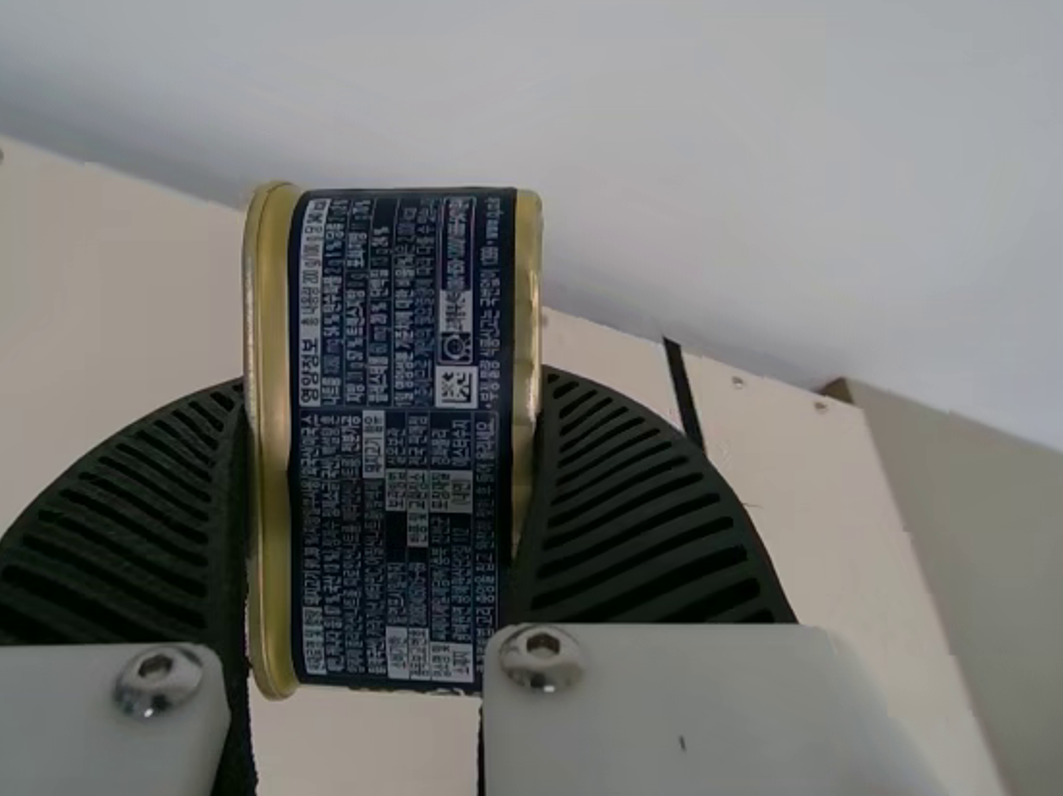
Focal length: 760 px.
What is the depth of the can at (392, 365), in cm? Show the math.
Real span ≈ 7.8 cm
Opposite edges: (392, 189), (392, 689)
Span in pixels = 689 - 189 = 500 px
Distance = focal length * real span / span in pixels = 760 * 7.8 / 500 = 11.9 cm
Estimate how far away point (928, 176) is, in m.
0.624
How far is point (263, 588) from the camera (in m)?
0.117
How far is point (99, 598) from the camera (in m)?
0.080
